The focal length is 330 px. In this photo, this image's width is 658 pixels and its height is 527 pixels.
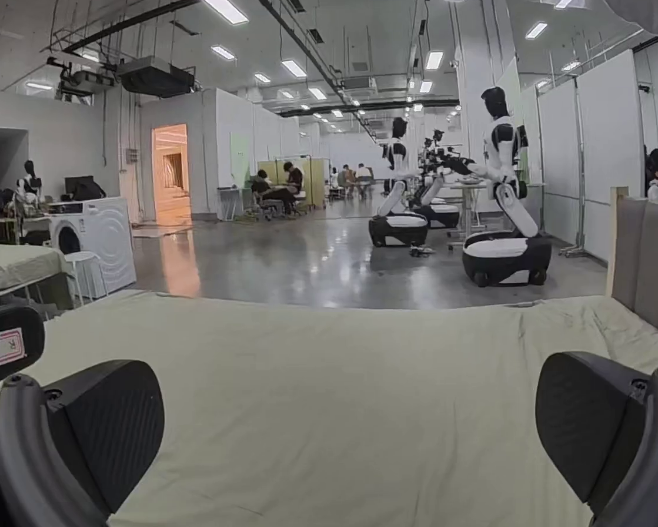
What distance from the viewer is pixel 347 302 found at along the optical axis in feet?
8.440

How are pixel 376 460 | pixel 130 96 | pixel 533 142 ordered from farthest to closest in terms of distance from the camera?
1. pixel 130 96
2. pixel 533 142
3. pixel 376 460

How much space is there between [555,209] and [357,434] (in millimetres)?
3931

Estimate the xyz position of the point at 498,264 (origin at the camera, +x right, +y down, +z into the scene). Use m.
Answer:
(1.281, 0.046, 2.336)

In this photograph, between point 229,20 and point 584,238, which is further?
point 229,20

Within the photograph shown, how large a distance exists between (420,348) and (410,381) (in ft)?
0.492

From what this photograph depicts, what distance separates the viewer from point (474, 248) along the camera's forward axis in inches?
98.34

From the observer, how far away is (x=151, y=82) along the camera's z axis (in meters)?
5.926

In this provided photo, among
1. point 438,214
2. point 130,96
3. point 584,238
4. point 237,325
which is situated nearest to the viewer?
point 237,325

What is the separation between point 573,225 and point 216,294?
364.2 cm

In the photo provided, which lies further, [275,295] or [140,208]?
[140,208]

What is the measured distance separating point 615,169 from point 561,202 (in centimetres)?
118.5

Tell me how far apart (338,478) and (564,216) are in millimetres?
3837

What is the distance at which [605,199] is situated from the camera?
226.0 centimetres

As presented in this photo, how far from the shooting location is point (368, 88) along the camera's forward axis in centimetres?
789.5

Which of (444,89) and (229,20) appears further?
(444,89)

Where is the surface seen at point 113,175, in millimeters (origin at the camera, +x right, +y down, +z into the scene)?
(-5203, -1869, 6805)

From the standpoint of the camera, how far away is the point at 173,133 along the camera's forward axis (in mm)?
7486

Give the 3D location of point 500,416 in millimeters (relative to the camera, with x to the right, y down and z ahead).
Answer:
(310, 298, 541)

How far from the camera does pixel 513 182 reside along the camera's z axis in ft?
7.554

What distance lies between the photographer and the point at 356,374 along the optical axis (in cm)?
75.3

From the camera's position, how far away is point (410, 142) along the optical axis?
12.930 feet

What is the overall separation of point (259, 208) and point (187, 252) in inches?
116.38
